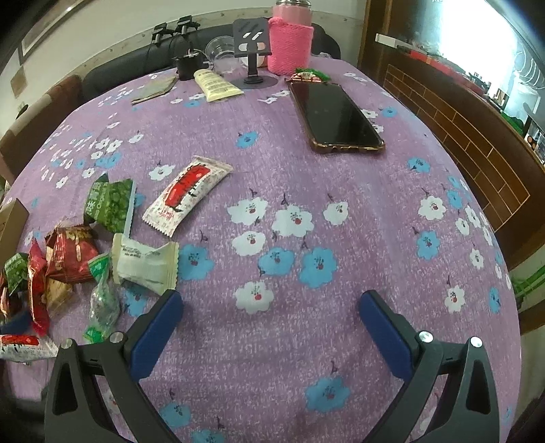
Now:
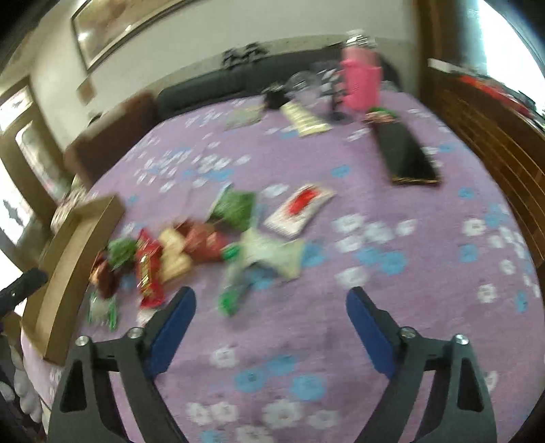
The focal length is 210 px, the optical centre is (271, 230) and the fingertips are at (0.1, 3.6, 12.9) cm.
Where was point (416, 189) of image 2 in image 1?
[350, 159]
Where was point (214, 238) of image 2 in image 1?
[80, 249]
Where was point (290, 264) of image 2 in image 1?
[164, 279]
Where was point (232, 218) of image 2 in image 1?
[101, 218]
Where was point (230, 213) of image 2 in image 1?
[98, 212]
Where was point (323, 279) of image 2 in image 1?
[210, 302]
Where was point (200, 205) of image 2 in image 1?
[83, 203]
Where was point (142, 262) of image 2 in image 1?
[29, 284]
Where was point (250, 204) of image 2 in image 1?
[124, 197]
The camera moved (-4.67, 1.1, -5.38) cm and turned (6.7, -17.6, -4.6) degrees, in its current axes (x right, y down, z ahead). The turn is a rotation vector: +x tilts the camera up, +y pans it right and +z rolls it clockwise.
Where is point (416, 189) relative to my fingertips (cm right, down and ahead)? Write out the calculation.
Same point in image 1: (350, 159)
Lens distortion: too large to triangulate
Depth ≈ 19.7 cm
Right of the camera ≈ 16.8 cm
Down from the camera ≈ -4.7 cm
Offset = (right, down, depth) - fingertips = (16.8, -4.7, 19.7) - (0.1, 3.6, 12.9) = (16.7, -8.3, 6.8) cm
Is that point where the fingertips would close? no
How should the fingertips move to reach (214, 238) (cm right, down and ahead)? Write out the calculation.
Same point in image 1: (80, 249)
Lens distortion: too large to triangulate
Depth ≈ 19.2 cm
Right of the camera ≈ -5.4 cm
Down from the camera ≈ 0.8 cm
Offset = (right, down, depth) - fingertips = (-5.4, 0.8, 19.2) - (0.1, 3.6, 12.9) = (-5.5, -2.8, 6.3) cm
Is that point where the fingertips would close? no
